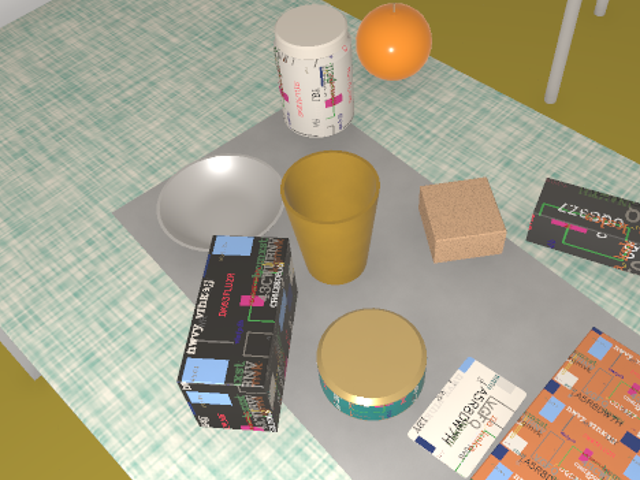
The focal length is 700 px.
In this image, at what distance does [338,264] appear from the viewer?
1.929ft

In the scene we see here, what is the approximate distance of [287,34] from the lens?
2.157 ft

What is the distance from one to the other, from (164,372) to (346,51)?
1.109 ft

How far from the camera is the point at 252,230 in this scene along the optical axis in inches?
25.94

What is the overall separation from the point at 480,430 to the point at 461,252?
0.160m

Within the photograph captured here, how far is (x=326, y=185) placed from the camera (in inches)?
23.83

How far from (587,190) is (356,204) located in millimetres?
203

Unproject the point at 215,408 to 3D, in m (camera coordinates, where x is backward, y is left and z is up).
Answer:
(-0.514, 0.077, -0.123)

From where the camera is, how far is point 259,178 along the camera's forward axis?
2.242 feet

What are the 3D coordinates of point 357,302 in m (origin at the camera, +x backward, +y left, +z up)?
(-0.606, -0.032, -0.054)

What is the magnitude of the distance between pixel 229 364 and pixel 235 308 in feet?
0.152

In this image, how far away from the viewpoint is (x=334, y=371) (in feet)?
1.734

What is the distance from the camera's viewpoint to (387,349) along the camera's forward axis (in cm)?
53.7

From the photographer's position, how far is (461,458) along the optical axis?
20.27 inches

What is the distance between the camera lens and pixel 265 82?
796 mm

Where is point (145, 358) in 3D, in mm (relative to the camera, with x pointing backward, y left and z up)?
(-587, 146, -100)

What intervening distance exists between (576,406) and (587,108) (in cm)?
129.6
